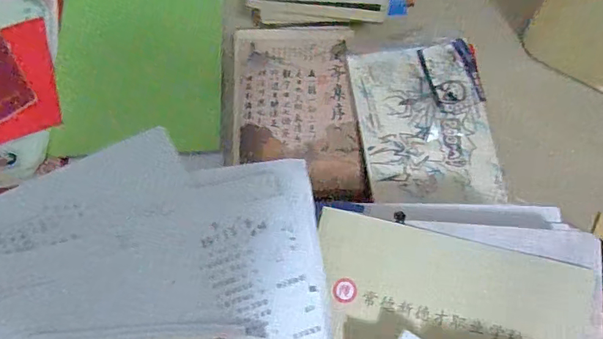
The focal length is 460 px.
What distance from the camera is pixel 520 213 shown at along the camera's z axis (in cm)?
35.0

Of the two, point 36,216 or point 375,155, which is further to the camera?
point 375,155

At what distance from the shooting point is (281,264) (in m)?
0.28

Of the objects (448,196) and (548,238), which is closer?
(548,238)

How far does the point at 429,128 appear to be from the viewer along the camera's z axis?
19.07 inches

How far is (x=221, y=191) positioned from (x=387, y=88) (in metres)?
0.28

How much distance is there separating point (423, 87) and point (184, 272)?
1.099ft

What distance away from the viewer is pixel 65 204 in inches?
10.05

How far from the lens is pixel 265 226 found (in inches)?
11.20

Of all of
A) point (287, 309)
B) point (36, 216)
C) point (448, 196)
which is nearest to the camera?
point (36, 216)

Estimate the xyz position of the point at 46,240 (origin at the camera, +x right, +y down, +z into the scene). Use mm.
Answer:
(-140, 39, 251)

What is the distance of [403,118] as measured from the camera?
487 millimetres

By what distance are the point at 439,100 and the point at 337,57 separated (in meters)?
0.12

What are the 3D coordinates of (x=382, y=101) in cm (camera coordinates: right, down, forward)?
(8.7, -7.2, 49.1)

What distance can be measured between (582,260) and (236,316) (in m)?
0.22

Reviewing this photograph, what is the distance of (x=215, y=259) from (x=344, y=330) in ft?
0.32

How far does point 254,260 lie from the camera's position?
28.3 cm

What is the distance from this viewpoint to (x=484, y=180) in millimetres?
467

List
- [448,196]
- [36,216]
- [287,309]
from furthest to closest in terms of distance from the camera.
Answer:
[448,196] → [287,309] → [36,216]

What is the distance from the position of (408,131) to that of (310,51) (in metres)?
0.14

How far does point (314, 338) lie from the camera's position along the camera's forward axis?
279 millimetres

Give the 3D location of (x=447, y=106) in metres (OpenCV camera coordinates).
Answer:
(0.157, -0.067, 0.491)

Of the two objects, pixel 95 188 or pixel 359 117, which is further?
pixel 359 117
